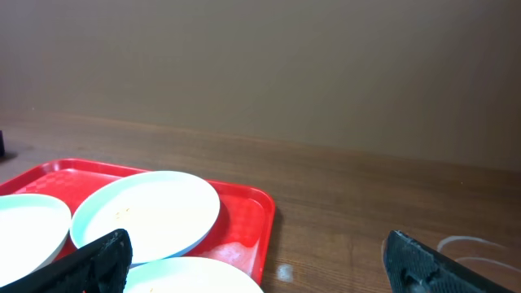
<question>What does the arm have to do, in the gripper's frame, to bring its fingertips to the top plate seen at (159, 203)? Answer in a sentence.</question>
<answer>In the end effector's frame, the offset from the fingertips to the top plate seen at (159, 203) is 15 centimeters to the left, 17 centimeters down and 25 centimeters forward.</answer>
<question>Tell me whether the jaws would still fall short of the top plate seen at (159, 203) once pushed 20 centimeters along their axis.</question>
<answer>Yes.</answer>
